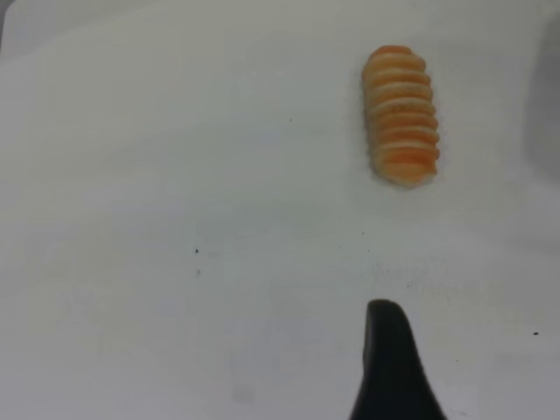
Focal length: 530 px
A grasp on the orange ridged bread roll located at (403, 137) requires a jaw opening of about 6.2 cm.
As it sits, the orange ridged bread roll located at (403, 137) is 4.0 cm tall.
